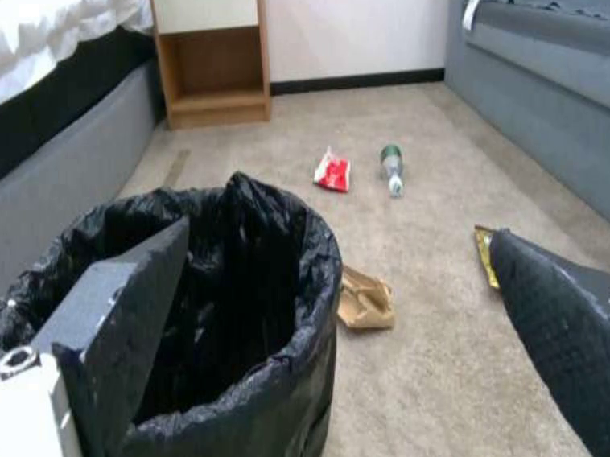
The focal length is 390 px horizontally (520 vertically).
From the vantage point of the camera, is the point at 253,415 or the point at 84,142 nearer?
the point at 253,415

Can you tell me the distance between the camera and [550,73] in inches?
40.60

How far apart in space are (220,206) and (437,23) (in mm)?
1691

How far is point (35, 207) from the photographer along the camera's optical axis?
0.800 m

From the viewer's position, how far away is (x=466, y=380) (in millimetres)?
583

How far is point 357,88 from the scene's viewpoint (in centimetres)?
189.1

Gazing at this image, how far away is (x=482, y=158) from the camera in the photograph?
1190 millimetres

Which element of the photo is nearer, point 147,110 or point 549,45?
point 549,45

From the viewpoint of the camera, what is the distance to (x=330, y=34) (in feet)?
5.896

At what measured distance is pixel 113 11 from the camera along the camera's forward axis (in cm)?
114.0

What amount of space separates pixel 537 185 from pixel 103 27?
48.05 inches

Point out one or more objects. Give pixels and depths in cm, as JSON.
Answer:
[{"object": "brown paper wad", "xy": [364, 299], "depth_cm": 66.1}, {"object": "trash bin", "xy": [245, 402], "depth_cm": 20.9}]

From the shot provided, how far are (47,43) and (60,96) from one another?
7.56 inches

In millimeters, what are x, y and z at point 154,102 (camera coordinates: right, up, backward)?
(-600, 378, -1586)

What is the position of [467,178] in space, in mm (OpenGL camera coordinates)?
(456, 105, -1092)

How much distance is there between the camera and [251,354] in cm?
46.4

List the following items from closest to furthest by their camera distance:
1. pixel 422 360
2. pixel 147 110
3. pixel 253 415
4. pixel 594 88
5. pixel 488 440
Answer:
1. pixel 253 415
2. pixel 488 440
3. pixel 422 360
4. pixel 594 88
5. pixel 147 110

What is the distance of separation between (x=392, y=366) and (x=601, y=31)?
2.484ft
